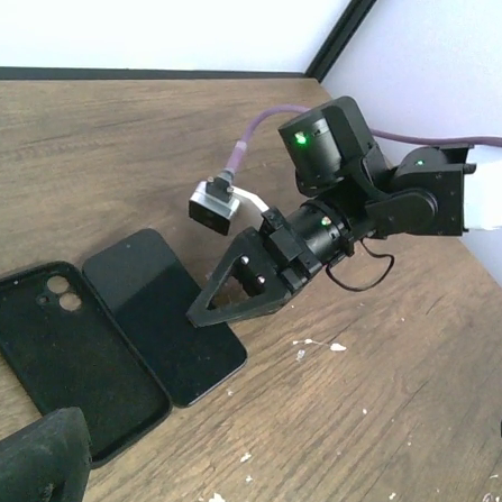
Operator: How wide is the black phone case @ (73, 358) from the gripper's point of view? In centimetres, please.
Robot: 7.5 cm
Operator: Let me know the length of the black phone case @ (73, 358). In centimetres, please.
Robot: 15.3 cm
Operator: Tell me how far into the scene the black phone case @ (73, 358) sits, measured from the camera. In centimetres, please.
Robot: 31.5 cm
